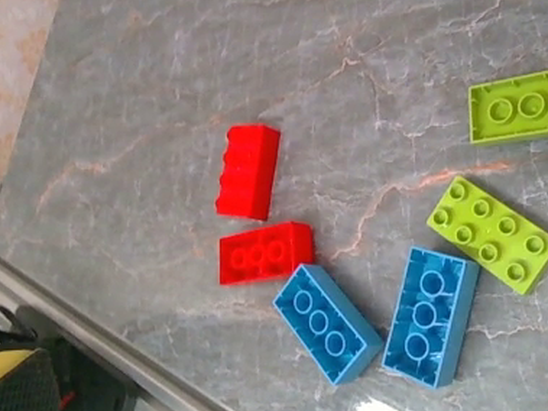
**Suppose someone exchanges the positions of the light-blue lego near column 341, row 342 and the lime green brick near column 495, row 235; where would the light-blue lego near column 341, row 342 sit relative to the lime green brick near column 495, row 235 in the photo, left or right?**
right

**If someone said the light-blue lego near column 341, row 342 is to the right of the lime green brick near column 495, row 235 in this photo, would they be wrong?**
yes

